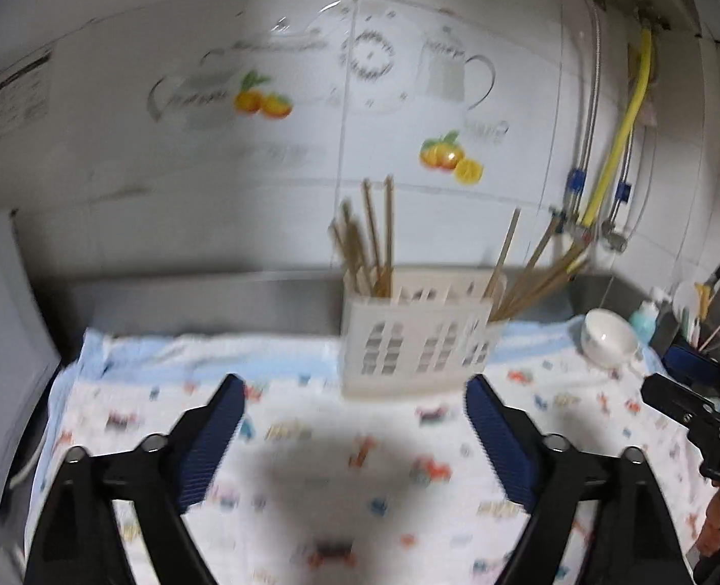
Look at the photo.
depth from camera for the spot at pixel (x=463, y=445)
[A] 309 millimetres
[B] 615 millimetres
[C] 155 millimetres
[A] 309 millimetres
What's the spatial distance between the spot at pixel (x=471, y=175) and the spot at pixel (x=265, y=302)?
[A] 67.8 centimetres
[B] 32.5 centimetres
[B] 32.5 centimetres
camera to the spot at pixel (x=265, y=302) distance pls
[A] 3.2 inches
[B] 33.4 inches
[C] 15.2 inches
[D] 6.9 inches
[C] 15.2 inches
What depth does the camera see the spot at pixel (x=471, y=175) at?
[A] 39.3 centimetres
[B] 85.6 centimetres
[A] 39.3 centimetres
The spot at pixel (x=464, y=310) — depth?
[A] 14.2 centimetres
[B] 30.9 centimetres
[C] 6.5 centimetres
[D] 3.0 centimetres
[B] 30.9 centimetres
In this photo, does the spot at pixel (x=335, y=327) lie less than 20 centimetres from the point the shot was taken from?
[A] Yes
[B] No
[B] No
